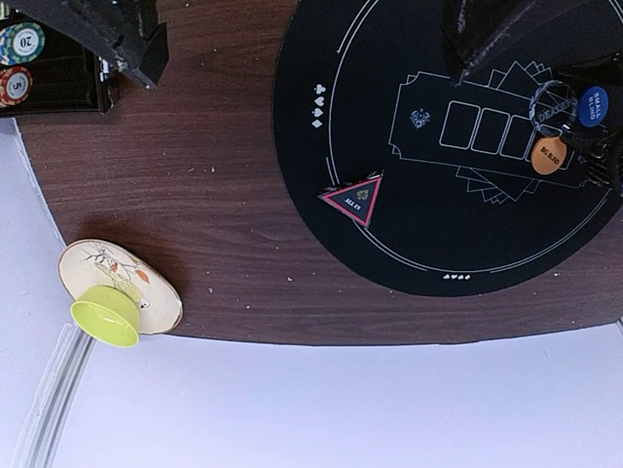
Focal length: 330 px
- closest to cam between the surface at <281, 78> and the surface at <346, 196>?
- The surface at <281, 78>.
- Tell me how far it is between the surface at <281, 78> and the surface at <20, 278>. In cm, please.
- Looks like 45.4 cm.
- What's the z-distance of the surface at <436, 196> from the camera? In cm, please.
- The surface at <436, 196> sits about 33.1 cm away.
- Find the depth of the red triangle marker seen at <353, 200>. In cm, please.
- The red triangle marker seen at <353, 200> sits about 32.5 cm away.
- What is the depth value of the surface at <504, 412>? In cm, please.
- About 43.0 cm.
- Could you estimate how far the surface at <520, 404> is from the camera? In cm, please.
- Looks like 43.8 cm.
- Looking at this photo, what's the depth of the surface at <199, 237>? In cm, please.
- Close to 37.5 cm.
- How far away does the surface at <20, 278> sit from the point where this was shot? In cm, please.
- That's 35.6 cm.
